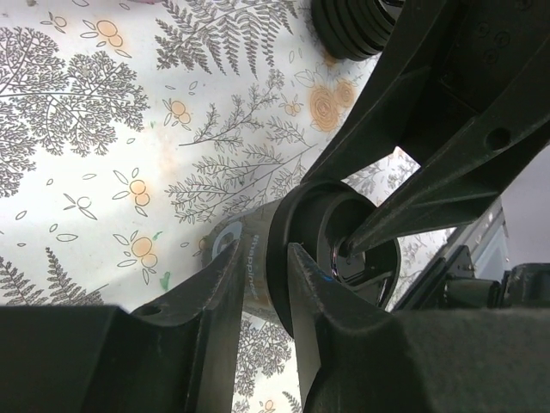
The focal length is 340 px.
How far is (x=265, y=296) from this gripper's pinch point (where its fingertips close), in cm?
2.6

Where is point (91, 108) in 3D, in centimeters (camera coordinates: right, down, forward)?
(-10.2, -5.8, 19.2)

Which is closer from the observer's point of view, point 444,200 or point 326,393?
point 326,393

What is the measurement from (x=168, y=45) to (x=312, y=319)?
8.54 inches

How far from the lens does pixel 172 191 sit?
22.1cm

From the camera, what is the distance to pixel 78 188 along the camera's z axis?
186 millimetres

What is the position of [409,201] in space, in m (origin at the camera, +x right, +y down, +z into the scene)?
(0.064, -0.004, 0.152)

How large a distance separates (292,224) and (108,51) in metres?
0.15

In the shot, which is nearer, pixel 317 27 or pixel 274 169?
pixel 274 169

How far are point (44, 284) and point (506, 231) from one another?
2.501 feet

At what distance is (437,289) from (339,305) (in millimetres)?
426

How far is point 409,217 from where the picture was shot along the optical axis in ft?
0.54

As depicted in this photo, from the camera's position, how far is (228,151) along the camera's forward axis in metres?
0.25

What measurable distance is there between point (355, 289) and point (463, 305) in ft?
1.13

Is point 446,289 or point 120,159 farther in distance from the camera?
point 446,289

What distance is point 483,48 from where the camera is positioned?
0.492ft

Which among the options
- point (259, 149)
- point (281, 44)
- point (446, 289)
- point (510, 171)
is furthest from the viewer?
point (446, 289)

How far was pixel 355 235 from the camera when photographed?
0.16 meters

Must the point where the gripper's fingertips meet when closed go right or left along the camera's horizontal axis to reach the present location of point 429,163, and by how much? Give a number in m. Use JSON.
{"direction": "right", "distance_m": 0.073}

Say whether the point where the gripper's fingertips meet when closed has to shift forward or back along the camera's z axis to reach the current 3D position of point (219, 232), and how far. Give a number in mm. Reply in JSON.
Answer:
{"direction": "forward", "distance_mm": 78}

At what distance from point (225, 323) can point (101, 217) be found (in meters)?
0.13

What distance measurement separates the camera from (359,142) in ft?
0.59

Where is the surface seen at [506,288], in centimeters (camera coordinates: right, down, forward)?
(28.3, 9.4, 39.5)

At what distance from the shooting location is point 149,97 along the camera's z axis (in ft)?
0.71

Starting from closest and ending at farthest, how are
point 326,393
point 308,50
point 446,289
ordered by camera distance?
point 326,393 → point 308,50 → point 446,289

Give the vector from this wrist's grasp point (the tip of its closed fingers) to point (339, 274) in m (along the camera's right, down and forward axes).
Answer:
(0.037, 0.014, 0.017)

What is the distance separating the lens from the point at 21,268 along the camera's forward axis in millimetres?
168
